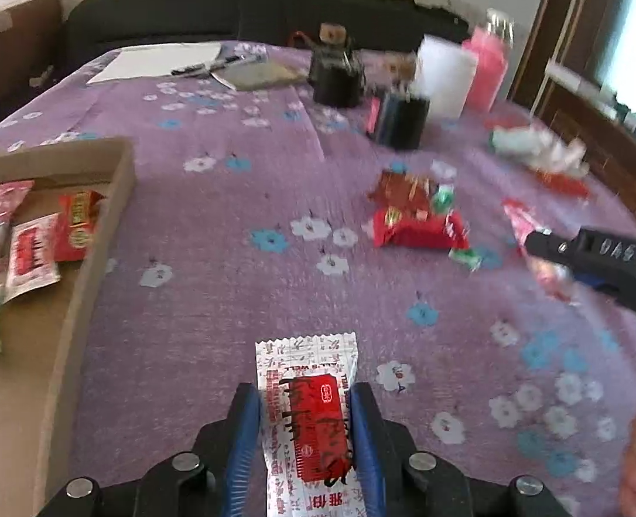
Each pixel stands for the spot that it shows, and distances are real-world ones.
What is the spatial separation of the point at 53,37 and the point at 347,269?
5.915 ft

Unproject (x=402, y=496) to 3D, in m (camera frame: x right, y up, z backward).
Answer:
(0.019, -0.050, -0.063)

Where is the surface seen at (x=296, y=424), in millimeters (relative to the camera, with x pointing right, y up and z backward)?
(-7, -53, -108)

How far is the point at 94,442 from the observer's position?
119mm

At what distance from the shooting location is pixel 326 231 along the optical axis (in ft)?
0.796

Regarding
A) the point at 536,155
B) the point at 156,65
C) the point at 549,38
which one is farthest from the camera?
the point at 549,38

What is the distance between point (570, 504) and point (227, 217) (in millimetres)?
277

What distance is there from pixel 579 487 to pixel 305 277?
0.688 feet

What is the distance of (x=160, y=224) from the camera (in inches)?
8.74

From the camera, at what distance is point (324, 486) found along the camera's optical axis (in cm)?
9.8

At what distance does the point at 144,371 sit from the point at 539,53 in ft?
5.987

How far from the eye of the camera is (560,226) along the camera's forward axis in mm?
307

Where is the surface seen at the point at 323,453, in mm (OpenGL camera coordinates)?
(2, -61, -102)

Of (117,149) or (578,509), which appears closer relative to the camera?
(578,509)

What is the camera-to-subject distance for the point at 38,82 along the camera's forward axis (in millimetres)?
1015

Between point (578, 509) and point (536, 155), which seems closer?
point (578, 509)

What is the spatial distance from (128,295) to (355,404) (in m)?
0.141

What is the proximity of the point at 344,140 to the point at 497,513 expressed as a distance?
333mm

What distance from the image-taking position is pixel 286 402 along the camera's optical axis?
0.112 metres

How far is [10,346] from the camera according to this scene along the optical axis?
0.442 ft

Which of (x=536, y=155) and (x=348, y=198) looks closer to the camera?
(x=348, y=198)

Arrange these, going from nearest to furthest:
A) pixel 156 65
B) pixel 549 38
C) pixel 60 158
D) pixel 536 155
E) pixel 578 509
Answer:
pixel 578 509
pixel 60 158
pixel 536 155
pixel 156 65
pixel 549 38

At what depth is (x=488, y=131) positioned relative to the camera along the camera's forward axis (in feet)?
1.491
